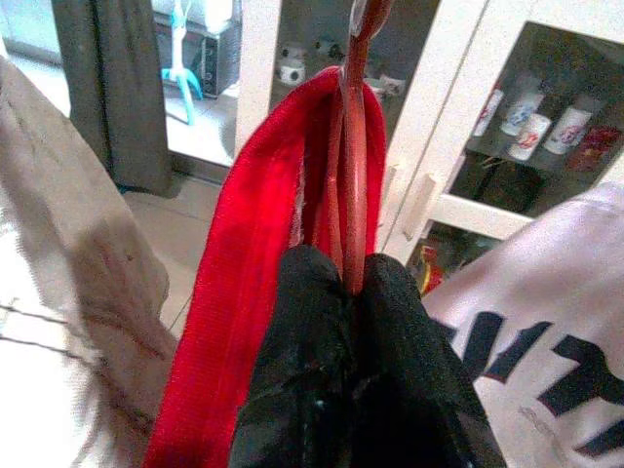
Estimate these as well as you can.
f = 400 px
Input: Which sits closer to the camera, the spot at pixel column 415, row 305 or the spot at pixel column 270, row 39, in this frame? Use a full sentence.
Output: Comparing the spot at pixel column 415, row 305 and the spot at pixel column 270, row 39, the smaller distance from the camera belongs to the spot at pixel column 415, row 305.
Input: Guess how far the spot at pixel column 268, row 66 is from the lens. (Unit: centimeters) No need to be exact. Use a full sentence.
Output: The spot at pixel column 268, row 66 is at a depth of 70 cm.
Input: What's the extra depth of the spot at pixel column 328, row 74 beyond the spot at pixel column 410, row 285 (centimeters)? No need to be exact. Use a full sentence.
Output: With the spot at pixel column 410, row 285 set to zero depth, the spot at pixel column 328, row 74 sits at 5 cm.
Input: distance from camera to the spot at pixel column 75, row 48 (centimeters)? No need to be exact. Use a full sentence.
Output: Measured from the camera, the spot at pixel column 75, row 48 is 98 cm away.
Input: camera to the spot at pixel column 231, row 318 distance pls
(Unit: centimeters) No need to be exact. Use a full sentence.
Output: The distance between the lens and the spot at pixel column 231, row 318 is 13 cm.
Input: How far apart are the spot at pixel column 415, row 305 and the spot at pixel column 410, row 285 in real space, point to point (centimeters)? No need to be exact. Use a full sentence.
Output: The distance separating the spot at pixel column 415, row 305 and the spot at pixel column 410, row 285 is roughly 1 cm.
